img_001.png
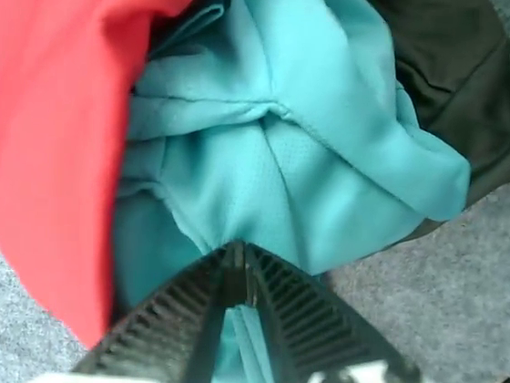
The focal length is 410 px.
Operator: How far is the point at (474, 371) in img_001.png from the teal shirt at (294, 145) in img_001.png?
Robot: Approx. 194 mm
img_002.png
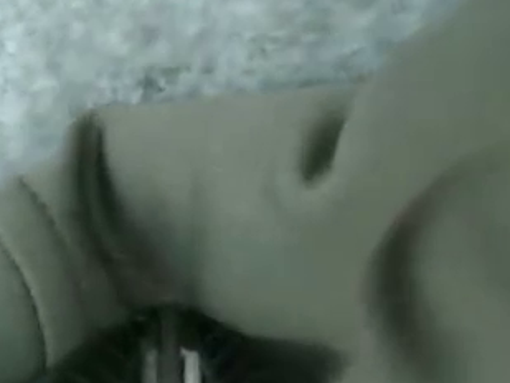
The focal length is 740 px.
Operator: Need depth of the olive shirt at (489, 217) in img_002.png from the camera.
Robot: Approx. 109 mm
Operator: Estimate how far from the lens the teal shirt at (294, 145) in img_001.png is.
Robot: Approx. 121 mm
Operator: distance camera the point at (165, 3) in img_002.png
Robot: Approx. 108 mm
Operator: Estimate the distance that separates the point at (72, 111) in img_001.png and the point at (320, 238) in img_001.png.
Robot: Approx. 80 mm
